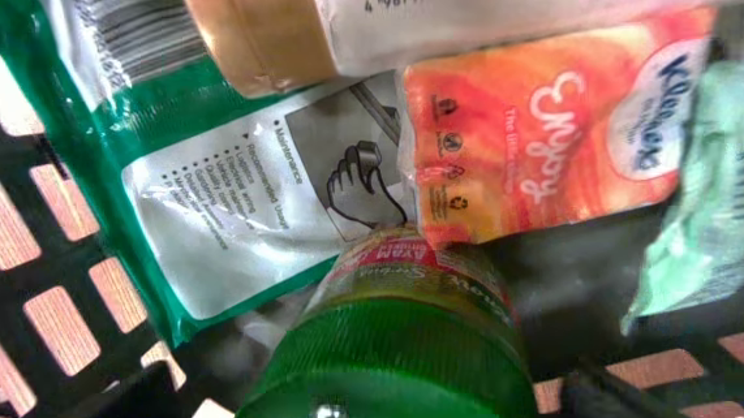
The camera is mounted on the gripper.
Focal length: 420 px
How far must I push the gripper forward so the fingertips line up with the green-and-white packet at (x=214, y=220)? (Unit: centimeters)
6.1
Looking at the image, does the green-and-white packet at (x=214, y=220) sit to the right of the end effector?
No.
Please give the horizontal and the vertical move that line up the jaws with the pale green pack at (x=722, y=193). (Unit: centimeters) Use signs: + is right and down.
(8.6, -3.6)
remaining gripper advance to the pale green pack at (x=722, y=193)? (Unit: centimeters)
2.5
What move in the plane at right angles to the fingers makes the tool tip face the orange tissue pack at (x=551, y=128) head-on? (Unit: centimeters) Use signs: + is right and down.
(4.4, -5.0)
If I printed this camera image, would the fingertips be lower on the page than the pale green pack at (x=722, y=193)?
Yes.
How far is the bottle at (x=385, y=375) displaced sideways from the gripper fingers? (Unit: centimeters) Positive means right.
0.3
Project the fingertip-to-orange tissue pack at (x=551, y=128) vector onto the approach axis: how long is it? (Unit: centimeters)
3.1
